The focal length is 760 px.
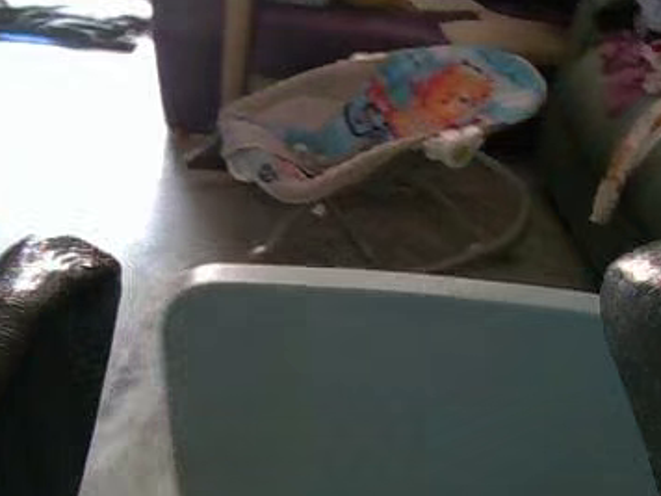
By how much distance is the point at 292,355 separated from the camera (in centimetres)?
46.1

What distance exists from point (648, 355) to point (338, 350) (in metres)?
0.377

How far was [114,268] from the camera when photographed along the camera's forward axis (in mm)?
101

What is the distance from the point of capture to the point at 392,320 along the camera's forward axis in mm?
456

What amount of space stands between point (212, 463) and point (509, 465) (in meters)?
0.194

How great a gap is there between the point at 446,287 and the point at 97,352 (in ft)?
1.253

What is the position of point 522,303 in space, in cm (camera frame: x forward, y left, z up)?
(45.9, -11.5, -3.3)

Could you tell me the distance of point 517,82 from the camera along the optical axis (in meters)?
1.583

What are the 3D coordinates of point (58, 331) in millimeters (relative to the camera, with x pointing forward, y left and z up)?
(78, 28, -9)

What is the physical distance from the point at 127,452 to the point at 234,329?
723mm

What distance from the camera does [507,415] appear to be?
0.486 metres

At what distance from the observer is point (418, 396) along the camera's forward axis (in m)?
0.477

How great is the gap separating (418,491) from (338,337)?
0.431 feet

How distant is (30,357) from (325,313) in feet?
1.259

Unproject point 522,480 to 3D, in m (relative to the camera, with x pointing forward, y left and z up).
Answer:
(0.509, -0.128, -0.154)

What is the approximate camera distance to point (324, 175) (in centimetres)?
136.4

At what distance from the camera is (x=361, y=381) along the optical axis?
0.470m

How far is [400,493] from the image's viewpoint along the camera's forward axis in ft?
1.667
